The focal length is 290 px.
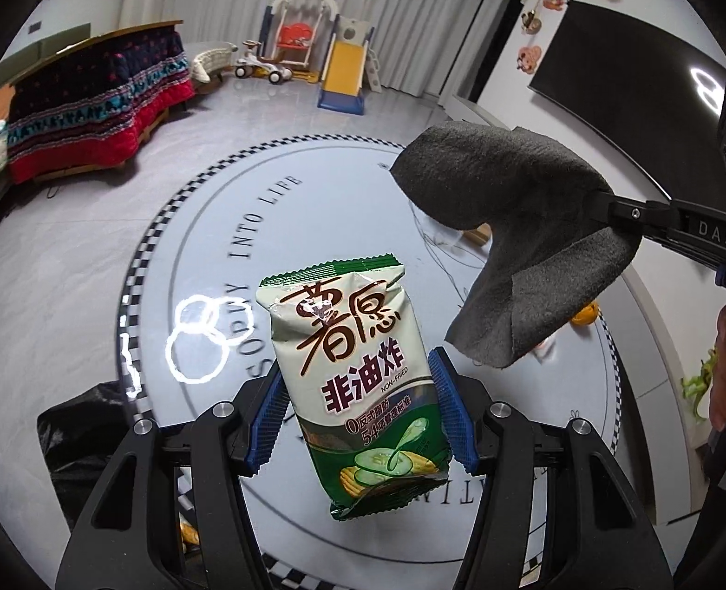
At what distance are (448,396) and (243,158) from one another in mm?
463

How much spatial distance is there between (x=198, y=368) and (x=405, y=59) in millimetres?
3844

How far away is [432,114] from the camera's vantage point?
103.38 inches

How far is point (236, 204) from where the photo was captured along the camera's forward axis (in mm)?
335

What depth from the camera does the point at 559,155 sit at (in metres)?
0.123

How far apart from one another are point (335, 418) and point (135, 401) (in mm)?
203

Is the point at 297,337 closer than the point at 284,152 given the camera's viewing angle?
Yes

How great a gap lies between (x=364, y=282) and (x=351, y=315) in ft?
0.045

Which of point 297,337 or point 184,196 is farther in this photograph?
point 184,196

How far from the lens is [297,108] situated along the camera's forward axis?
5.626 feet

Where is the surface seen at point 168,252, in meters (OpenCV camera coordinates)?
(-0.214, -0.045, 0.261)

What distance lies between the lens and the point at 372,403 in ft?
0.286

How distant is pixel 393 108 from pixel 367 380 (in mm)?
2854

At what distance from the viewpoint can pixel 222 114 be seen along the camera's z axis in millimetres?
1409

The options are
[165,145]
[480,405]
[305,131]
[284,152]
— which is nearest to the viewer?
[480,405]

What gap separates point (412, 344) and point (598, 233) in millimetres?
124

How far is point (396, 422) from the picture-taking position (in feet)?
0.288

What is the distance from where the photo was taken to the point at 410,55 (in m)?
2.552

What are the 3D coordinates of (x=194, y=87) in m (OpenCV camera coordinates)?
(-1.078, -1.317, 1.234)

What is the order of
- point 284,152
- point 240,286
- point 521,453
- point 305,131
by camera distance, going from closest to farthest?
point 521,453, point 240,286, point 284,152, point 305,131

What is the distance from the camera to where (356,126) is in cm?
172.3

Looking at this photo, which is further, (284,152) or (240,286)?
(284,152)

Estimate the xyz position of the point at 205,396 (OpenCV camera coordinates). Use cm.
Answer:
(-12.7, 8.3, 19.6)
